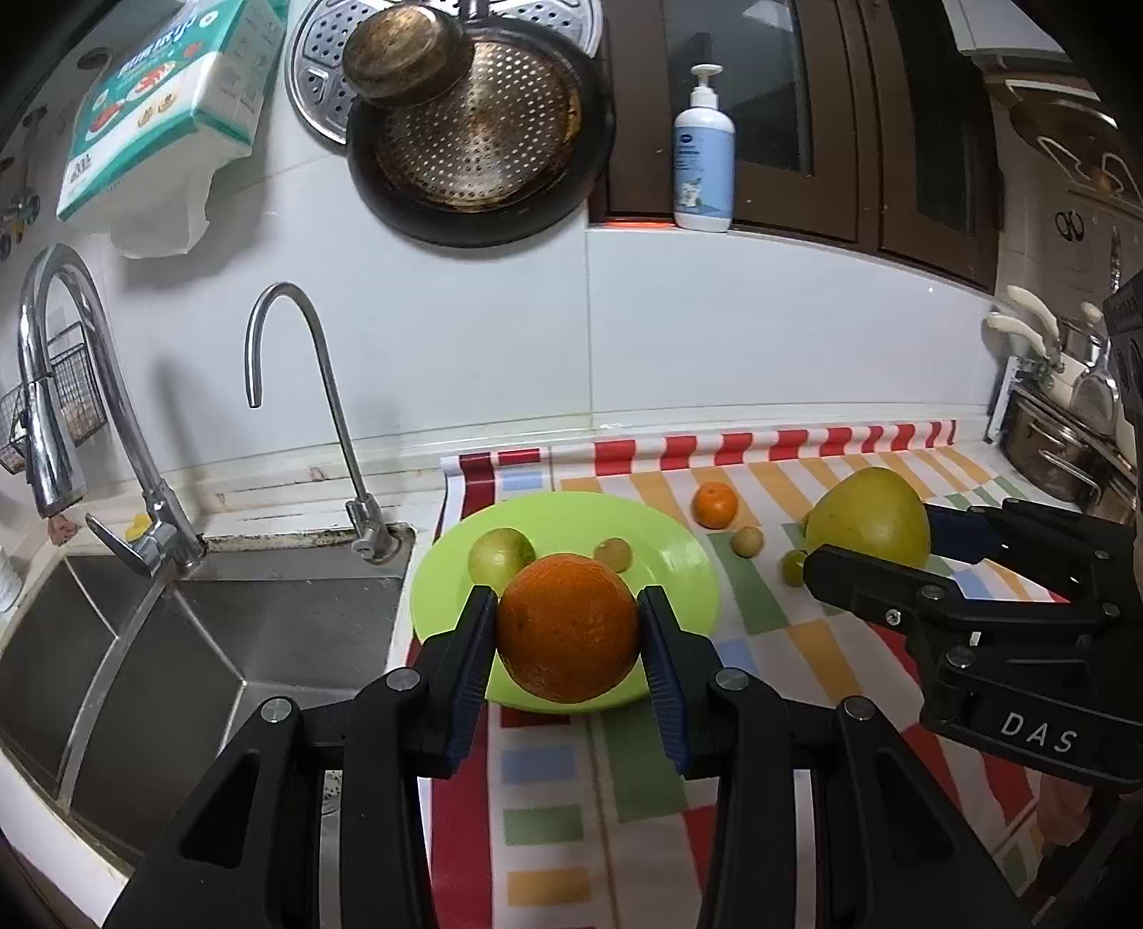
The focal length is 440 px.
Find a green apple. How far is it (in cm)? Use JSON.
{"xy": [499, 554], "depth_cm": 29.0}
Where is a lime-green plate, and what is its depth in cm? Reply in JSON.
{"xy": [679, 564], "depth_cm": 32.2}
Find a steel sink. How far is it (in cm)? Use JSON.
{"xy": [213, 643], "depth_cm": 28.9}
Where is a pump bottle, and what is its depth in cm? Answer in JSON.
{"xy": [704, 157], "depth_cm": 31.3}
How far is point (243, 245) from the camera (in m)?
0.295
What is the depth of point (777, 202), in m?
0.390
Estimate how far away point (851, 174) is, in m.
0.361
